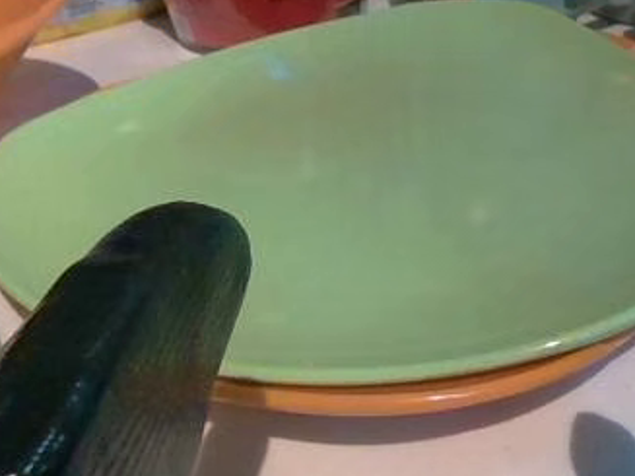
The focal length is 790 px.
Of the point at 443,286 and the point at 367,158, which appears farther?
the point at 367,158

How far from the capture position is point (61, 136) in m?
0.26

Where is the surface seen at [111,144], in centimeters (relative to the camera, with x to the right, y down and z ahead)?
(-6.5, -3.0, 26.3)

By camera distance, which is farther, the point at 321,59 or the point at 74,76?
the point at 74,76

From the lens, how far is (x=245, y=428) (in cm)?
17.8

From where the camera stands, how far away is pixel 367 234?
221 millimetres

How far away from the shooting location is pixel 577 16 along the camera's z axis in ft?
1.17

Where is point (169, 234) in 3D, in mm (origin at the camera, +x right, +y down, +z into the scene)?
(-16, -1, 89)

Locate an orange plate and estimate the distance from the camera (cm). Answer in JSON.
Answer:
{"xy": [383, 389], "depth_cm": 14.7}

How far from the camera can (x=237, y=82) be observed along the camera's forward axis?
0.29m

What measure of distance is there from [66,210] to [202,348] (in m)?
0.15

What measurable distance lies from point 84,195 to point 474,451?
0.14 meters

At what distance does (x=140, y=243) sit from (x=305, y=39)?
9.45 inches

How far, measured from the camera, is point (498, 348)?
0.14 m

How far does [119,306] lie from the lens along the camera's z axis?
0.07 m

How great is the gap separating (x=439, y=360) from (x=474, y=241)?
6.9 cm

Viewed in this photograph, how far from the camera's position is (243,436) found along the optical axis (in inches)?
6.95

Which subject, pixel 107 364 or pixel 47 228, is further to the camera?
pixel 47 228
